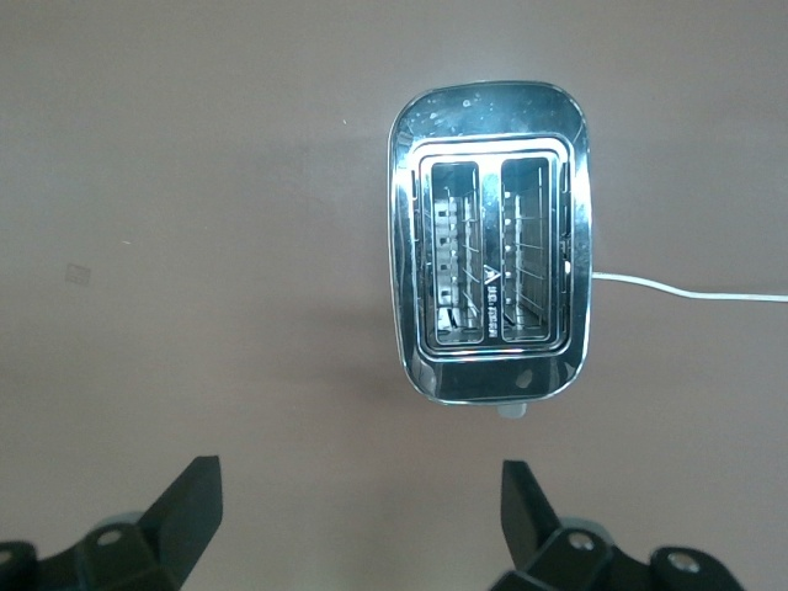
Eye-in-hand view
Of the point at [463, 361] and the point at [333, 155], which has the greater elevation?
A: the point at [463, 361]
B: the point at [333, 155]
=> A
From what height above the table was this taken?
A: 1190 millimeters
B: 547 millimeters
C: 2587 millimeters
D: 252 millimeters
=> B
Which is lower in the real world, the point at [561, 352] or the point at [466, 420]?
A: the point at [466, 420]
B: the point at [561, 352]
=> A
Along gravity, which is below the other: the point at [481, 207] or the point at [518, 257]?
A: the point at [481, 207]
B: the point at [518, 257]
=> B
